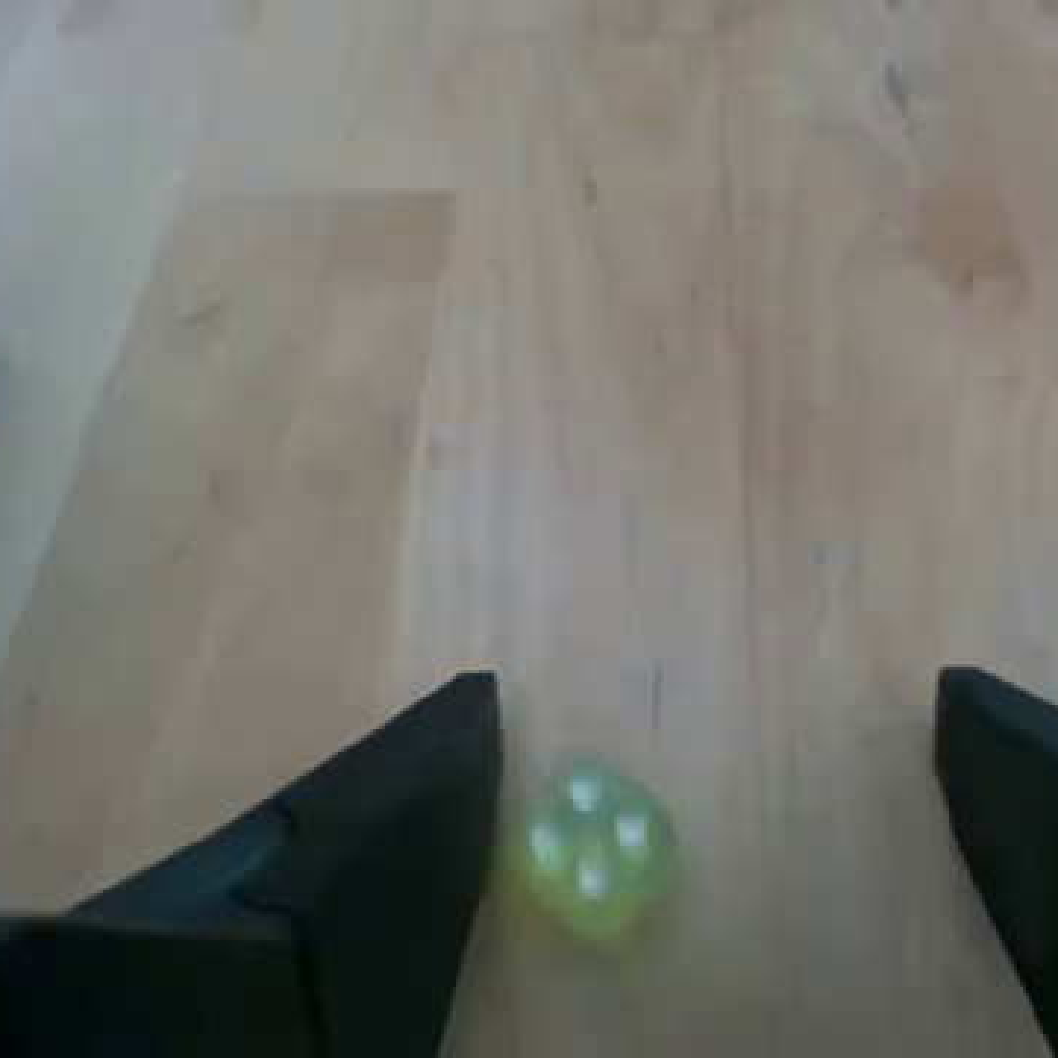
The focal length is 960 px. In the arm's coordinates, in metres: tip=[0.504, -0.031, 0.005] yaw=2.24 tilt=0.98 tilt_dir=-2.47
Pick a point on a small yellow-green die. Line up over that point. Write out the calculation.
Small yellow-green die: pixel (601, 853)
Where the gripper would land: (714, 713)
Error right in the image ≈ -0.013 m
Error up in the image ≈ -0.019 m
Image right, in the arm's axes = (cos(yaw), sin(yaw)) = (cos(2.24), sin(2.24)) = (-0.620, 0.784)
Image up, in the arm's axes = (-sin(yaw), cos(yaw)) = (-0.784, -0.620)
Move = error right × image right + error up × image up = -0.013 × (-0.620, 0.784) + (-0.019) × (-0.784, -0.620) = (0.023, 0.002) m
Goal = tip + move = (0.504, -0.031) + (0.023, 0.002) = (0.527, -0.029) m
Length of the move = √(0.023² + 0.002²) = 0.023 m
Already lined up (within 0.02 m)? 0.023 ≥ 0.02, so no
